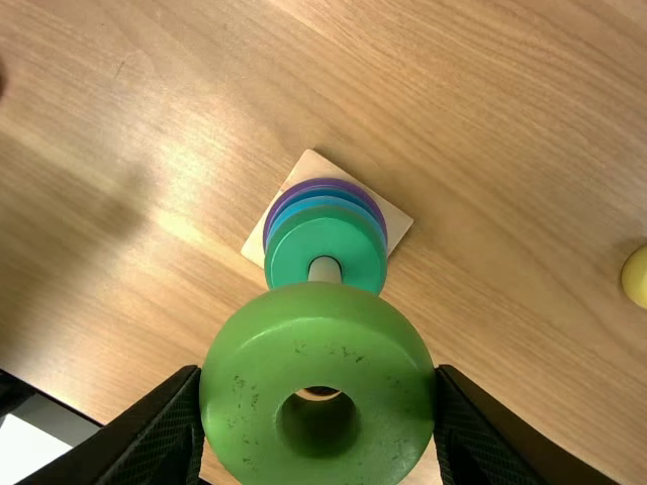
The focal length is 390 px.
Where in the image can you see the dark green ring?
(298, 246)

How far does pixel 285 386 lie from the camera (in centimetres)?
7.8

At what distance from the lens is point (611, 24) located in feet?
0.799

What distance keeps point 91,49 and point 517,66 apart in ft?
0.916

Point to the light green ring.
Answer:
(248, 405)

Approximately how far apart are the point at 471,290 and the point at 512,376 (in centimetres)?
7.9

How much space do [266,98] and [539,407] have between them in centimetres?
31.1

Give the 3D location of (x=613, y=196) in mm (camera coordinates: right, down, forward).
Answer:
(204, -33, 267)

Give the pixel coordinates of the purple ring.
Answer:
[373,207]

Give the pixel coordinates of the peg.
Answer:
[324,269]

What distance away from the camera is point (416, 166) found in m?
0.267

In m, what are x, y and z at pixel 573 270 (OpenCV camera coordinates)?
(0.185, 0.019, 0.280)

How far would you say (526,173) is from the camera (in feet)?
0.872

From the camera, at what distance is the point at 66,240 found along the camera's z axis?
0.287 metres

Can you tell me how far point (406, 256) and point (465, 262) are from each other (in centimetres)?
4.2

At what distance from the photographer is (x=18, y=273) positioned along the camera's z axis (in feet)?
0.964

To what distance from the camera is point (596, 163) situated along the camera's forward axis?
0.862 feet

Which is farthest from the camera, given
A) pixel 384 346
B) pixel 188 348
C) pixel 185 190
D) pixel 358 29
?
pixel 188 348

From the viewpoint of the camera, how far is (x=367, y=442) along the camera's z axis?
0.266ft

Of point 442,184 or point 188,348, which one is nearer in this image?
point 442,184

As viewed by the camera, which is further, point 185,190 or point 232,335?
point 185,190
